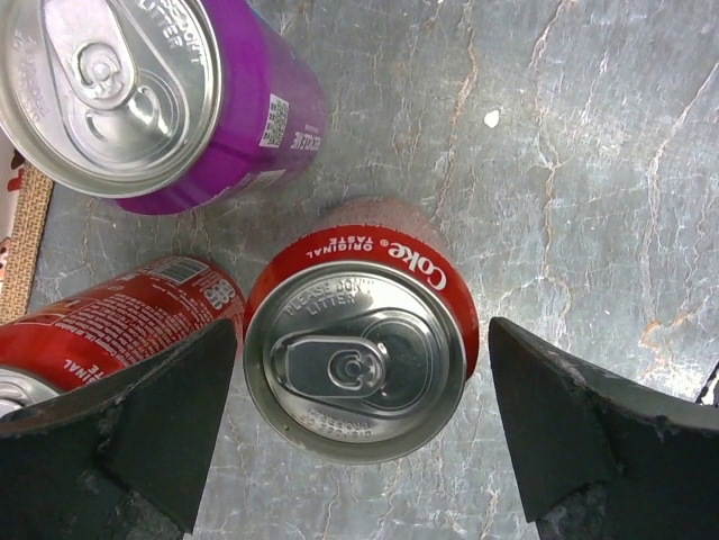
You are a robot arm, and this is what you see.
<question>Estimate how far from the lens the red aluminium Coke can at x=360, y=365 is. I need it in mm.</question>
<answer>104</answer>
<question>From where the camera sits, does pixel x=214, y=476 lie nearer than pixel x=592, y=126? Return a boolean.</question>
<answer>false</answer>
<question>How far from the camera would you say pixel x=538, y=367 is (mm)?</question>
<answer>104</answer>
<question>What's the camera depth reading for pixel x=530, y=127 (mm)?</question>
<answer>196</answer>
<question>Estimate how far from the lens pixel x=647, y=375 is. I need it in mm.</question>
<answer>222</answer>
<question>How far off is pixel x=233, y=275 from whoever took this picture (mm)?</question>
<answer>222</answer>
